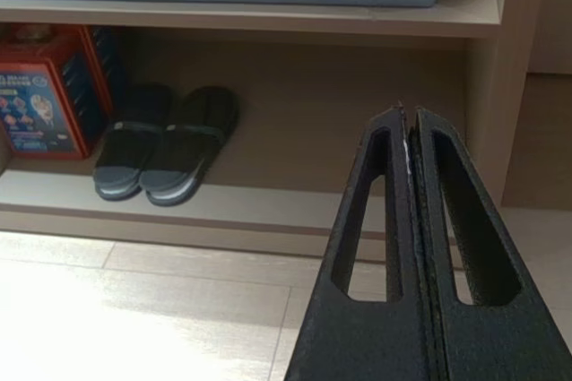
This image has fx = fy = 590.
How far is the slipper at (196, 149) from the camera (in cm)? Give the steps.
Real size ≈ 9.7 cm
Edges: (166, 132), (214, 159)
Size in the image = √((214 - 166)² + (159 - 132)²) = 55 px
Depth = focal length × real size / size in the image = 590 × 9.7 / 55 = 104.1 cm
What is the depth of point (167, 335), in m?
0.832
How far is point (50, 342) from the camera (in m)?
0.827
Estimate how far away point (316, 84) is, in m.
1.129
